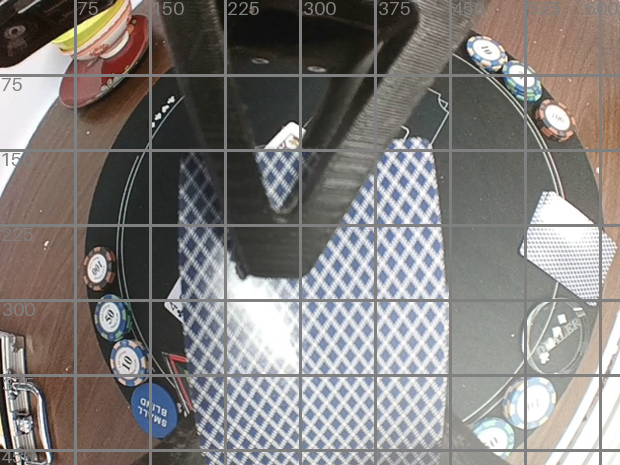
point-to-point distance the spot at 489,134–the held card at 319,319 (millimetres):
247
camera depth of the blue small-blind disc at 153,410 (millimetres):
222
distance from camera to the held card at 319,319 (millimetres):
70
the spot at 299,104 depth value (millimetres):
266
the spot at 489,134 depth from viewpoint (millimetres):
239
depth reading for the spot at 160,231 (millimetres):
258
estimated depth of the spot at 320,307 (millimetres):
71
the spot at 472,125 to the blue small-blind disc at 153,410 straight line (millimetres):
358
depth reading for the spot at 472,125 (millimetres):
243
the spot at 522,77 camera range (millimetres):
236
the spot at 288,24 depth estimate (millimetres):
89
